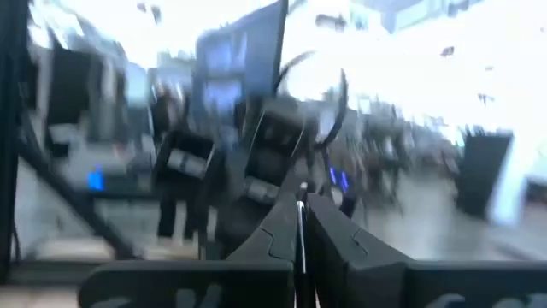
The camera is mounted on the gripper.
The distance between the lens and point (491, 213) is 414.8cm.
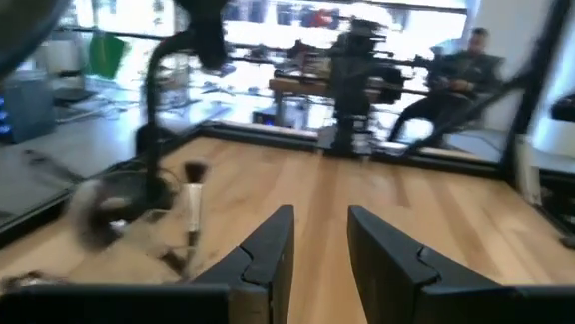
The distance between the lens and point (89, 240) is 23.1cm.
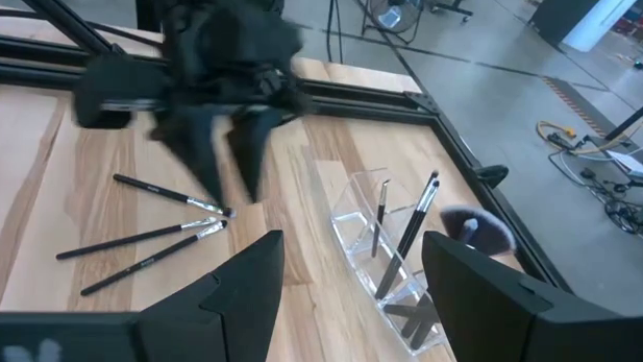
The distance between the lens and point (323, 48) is 260.4cm.
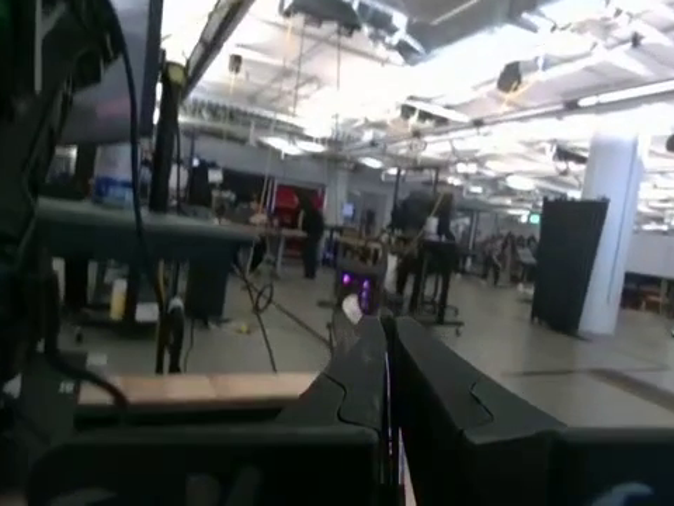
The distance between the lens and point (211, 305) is 367.2cm.
